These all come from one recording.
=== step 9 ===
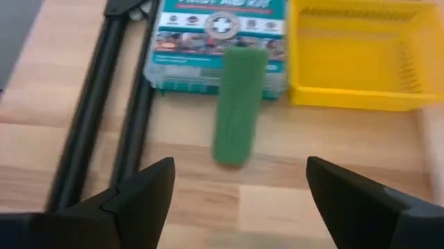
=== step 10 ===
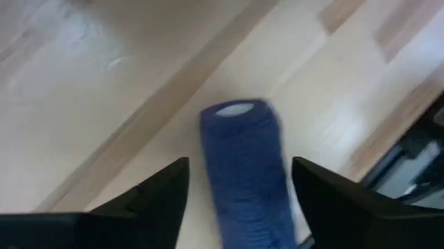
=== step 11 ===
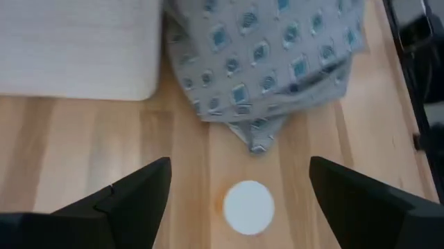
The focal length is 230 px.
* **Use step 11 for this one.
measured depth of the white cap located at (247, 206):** 208 mm
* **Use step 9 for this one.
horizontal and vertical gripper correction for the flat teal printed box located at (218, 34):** 16 mm to the left, 66 mm up
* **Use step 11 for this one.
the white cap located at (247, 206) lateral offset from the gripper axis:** 12 mm to the right
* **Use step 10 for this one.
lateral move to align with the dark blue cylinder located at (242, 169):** 1 mm to the left
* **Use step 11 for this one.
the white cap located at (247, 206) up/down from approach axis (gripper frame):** 86 mm down
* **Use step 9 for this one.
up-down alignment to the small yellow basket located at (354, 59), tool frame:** 40 mm up
